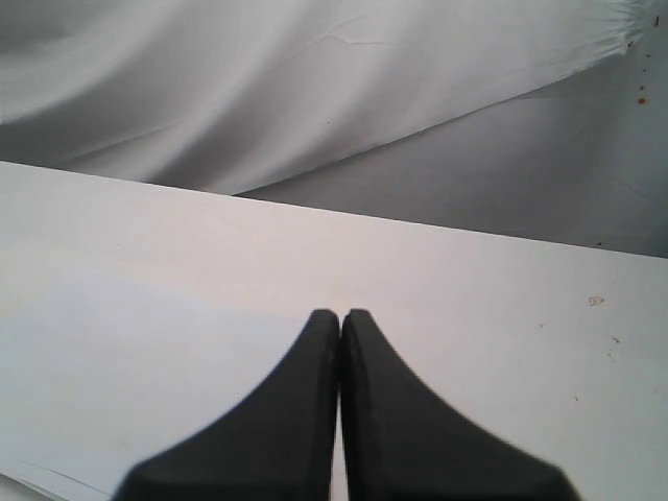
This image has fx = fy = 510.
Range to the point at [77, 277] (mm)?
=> The camera is 611 mm from the point at [77, 277].
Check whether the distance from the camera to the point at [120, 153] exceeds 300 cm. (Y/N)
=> N
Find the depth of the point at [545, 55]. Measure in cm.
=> About 87.0 cm from the camera.
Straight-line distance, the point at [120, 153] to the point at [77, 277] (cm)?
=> That's roughly 70.0 cm.
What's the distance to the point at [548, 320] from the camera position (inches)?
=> It's about 20.5 in away.
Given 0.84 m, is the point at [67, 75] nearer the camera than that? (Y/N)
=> N
